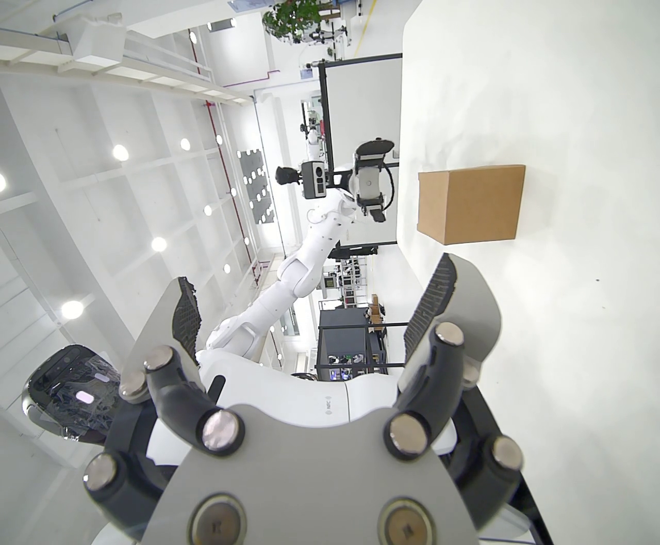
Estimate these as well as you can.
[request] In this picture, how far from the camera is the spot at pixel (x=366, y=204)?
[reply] Somewhere near 0.464 meters.
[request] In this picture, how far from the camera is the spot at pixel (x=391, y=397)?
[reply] Somewhere near 0.476 meters.
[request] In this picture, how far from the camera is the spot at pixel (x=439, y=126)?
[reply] Somewhere near 0.442 meters.
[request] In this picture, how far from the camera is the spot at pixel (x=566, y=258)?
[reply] Somewhere near 0.201 meters.
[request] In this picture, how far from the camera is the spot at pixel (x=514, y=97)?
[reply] Somewhere near 0.241 meters.
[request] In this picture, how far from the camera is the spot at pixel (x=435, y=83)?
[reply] Somewhere near 0.434 meters.
